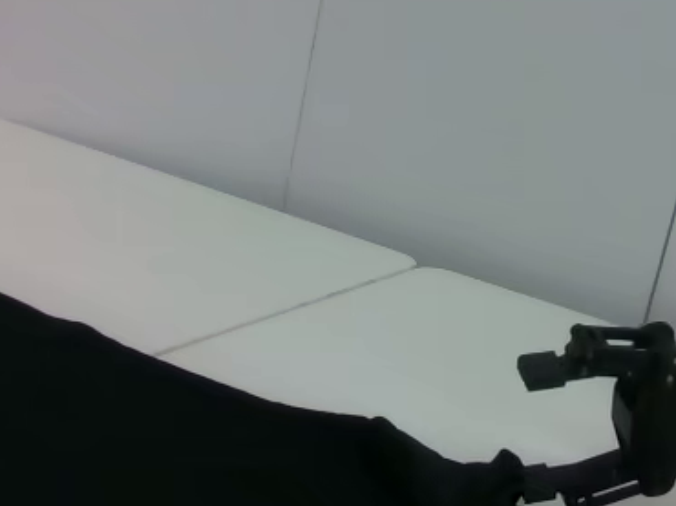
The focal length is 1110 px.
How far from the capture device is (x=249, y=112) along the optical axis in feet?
3.433

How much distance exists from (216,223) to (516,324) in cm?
27.5

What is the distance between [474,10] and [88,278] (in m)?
0.398

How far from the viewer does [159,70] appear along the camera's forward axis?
1077mm

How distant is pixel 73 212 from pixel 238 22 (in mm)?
250

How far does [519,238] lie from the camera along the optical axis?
956 mm

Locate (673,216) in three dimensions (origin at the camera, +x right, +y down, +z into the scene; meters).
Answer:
(0.273, -0.030, 0.895)

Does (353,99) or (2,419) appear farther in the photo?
(353,99)

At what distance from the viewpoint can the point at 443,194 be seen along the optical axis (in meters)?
0.979

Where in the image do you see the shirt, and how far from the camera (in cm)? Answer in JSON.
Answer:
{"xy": [97, 499], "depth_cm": 49.7}

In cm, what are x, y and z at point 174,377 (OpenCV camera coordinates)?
(-9.1, 6.9, 63.0)

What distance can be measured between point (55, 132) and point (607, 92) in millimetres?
560

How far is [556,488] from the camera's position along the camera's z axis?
0.540 metres

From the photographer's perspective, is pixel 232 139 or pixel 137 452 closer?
pixel 137 452

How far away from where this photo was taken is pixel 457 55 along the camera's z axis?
3.116ft

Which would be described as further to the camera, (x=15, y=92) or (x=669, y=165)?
(x=15, y=92)

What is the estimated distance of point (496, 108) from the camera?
943 mm

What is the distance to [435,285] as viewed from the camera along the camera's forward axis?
0.916 m
